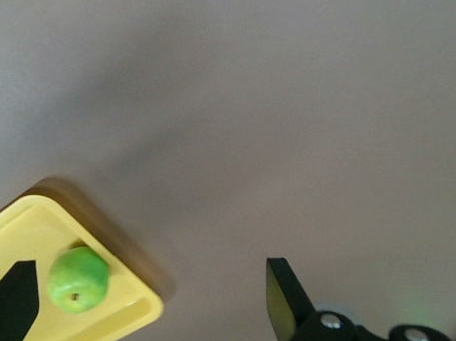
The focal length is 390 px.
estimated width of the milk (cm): no milk in this image
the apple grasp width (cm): 8.2
